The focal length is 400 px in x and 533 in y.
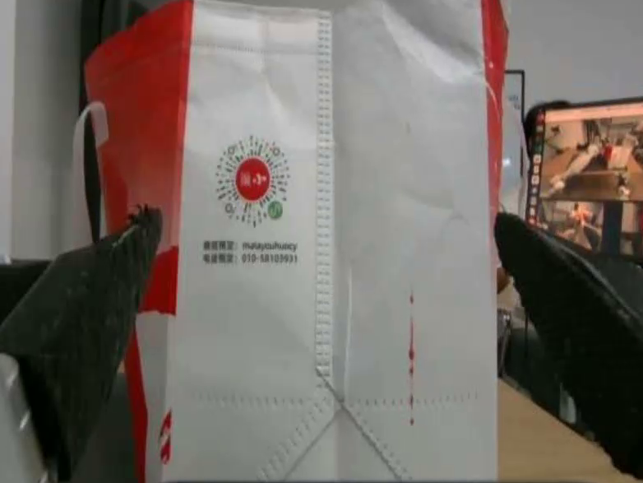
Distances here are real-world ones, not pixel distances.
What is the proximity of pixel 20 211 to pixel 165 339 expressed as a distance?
2.525 ft

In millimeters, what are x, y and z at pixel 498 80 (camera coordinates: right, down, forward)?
(115, -79, 265)

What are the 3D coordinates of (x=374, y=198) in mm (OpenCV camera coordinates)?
(32, -20, 252)

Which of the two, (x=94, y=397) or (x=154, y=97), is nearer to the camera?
(x=94, y=397)

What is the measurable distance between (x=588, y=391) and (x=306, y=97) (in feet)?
0.684

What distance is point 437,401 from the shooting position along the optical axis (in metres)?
0.248

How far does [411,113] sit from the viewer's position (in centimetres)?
25.5

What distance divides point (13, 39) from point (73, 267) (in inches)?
36.55

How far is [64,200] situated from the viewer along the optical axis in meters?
0.944

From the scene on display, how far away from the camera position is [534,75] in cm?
303.8

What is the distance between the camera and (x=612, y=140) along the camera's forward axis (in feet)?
4.073

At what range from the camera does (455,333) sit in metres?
0.252

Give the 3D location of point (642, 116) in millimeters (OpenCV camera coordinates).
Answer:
(932, -274, 1201)

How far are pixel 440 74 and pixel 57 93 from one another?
0.967m

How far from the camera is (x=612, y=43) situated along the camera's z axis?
10.187 feet

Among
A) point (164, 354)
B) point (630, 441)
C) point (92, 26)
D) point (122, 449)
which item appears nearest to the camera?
point (630, 441)

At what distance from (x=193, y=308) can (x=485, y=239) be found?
0.184 m

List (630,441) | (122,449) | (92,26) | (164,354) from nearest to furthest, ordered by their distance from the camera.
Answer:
(630,441), (164,354), (122,449), (92,26)

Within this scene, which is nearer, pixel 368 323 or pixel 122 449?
pixel 368 323

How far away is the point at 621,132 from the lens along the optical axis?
123.1cm

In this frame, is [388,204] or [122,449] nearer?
[388,204]

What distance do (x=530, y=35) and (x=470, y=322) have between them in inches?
132.51

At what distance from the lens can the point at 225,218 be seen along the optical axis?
9.60 inches
